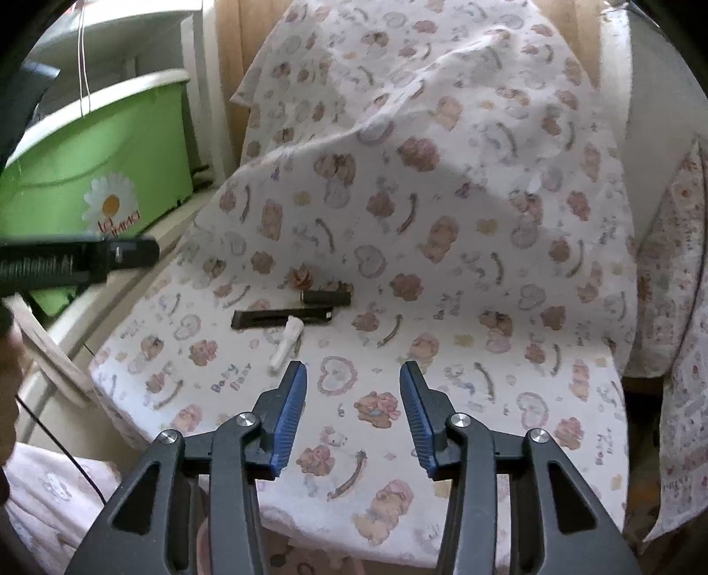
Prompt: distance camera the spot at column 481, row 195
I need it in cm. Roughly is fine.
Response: Roughly 19 cm.

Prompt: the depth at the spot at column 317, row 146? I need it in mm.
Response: Close to 207 mm.

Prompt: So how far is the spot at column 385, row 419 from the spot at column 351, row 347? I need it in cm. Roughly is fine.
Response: ~7 cm

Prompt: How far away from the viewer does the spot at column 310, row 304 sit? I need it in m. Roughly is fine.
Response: Looks like 0.26 m.

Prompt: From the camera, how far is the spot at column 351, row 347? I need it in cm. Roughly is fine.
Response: 23 cm, roughly.

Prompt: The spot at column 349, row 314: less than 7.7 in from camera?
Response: nope

